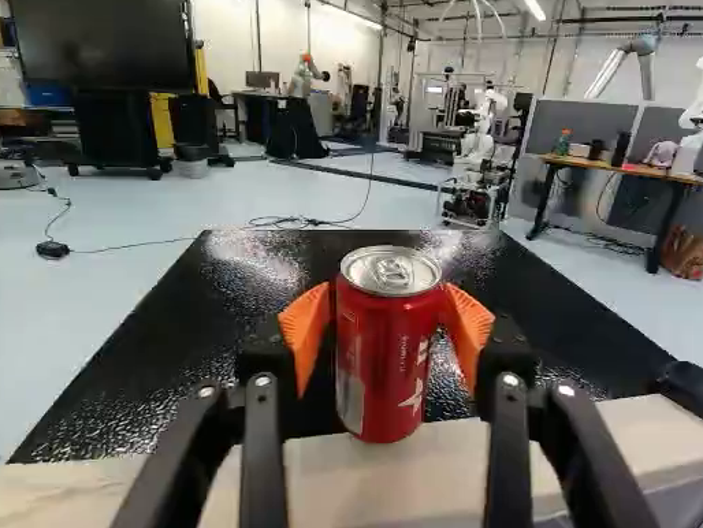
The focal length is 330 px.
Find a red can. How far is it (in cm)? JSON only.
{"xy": [390, 292], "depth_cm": 15.3}
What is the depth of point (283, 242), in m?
0.46
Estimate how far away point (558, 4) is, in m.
6.93
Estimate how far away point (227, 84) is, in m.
6.46
